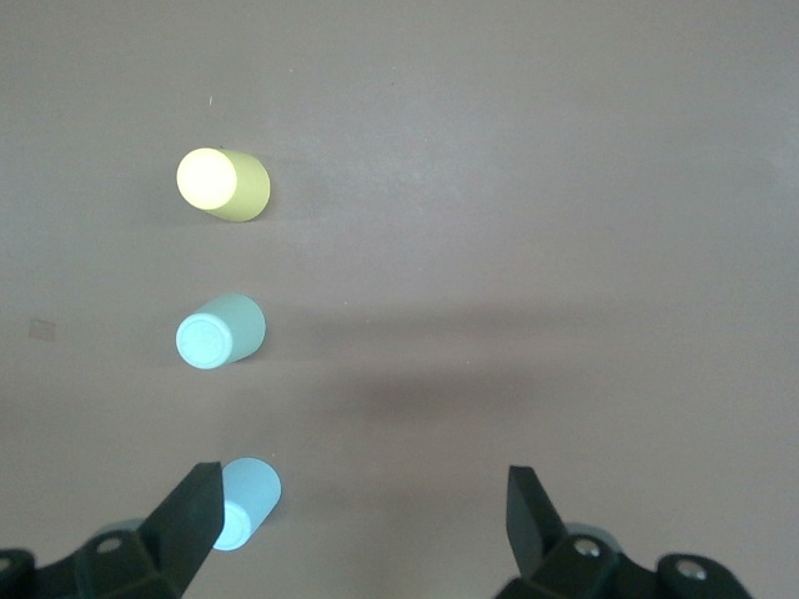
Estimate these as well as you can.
**Question:** To line up with the yellow cup at (222, 181), should the gripper sidestep left or right?
**Answer:** left

**Question:** Which way along the left-right axis of the frame is the hand from the light blue cup at (226, 331)?
**Answer:** right

**Question:** Looking at the photo, should the gripper move up or down to increase its distance from the yellow cup at (222, 181)?
**Answer:** down

**Question:** Up or down in the image: which way must the yellow cup at (222, 181) move to reach the light blue cup at (226, 331)?
**Answer:** down

